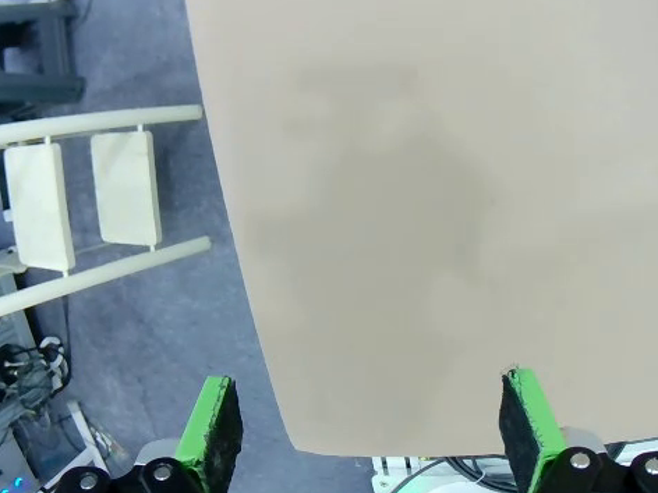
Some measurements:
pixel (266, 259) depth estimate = 384 millimeters
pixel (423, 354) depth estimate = 368 millimeters
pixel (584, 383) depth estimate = 335 millimeters
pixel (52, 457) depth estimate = 2107 millimeters
